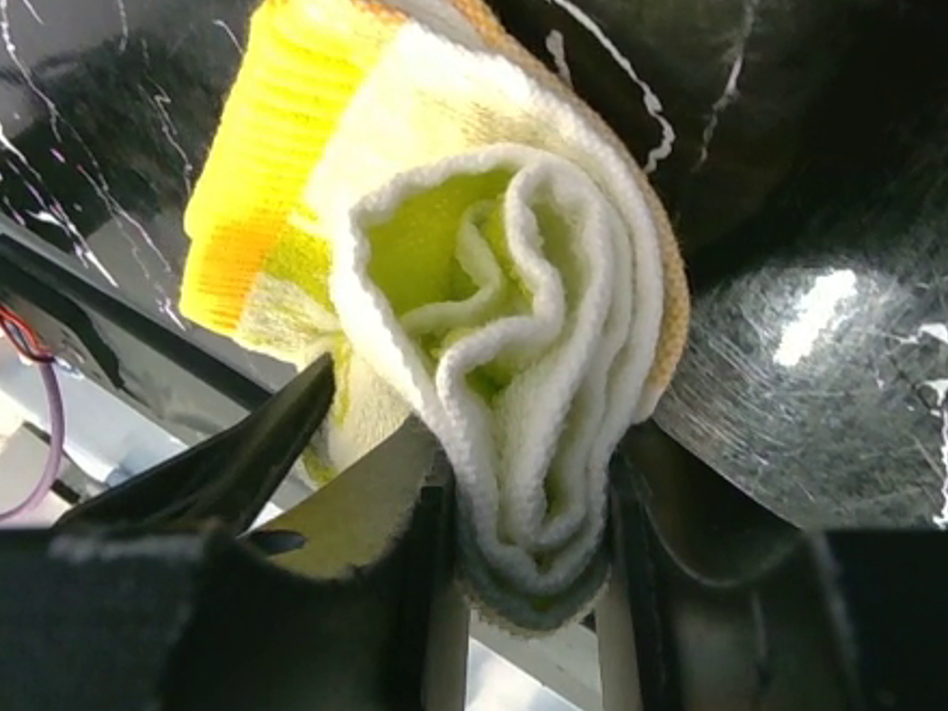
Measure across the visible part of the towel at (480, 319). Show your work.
Physical size ≈ 7.4 cm
Edges: (238, 77), (611, 450)
Size in the image = √((611 − 238)² + (450 − 77)²) = 528 px
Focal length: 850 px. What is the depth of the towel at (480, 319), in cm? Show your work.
Depth = focal length × physical size / size in the image = 850 × 7.4 / 528 = 11.9 cm
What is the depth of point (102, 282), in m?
0.33
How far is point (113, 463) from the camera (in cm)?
70.5
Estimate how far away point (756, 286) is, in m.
0.12
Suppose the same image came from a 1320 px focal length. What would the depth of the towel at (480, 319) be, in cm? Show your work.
Depth = focal length × physical size / size in the image = 1320 × 7.4 / 528 = 18.5 cm
